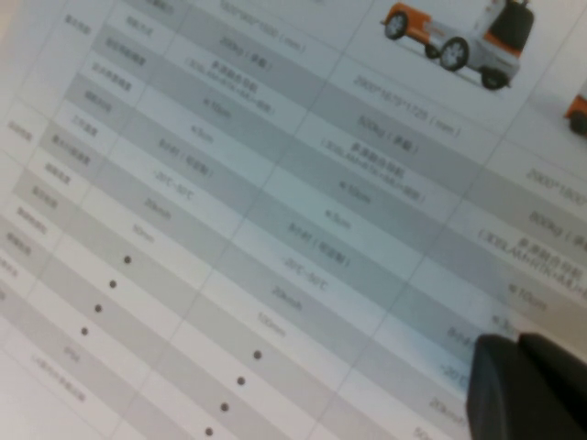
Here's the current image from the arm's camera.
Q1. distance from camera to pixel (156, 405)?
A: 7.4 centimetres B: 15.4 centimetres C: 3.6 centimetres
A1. B: 15.4 centimetres

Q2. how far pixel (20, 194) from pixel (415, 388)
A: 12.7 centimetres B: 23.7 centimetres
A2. A: 12.7 centimetres

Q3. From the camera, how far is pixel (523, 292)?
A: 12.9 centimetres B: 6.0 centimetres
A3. A: 12.9 centimetres

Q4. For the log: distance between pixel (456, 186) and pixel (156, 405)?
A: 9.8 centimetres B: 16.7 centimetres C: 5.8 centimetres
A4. A: 9.8 centimetres

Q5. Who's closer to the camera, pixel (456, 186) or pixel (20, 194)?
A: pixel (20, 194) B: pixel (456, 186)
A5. B: pixel (456, 186)

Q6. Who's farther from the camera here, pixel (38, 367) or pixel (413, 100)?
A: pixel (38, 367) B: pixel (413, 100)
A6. A: pixel (38, 367)

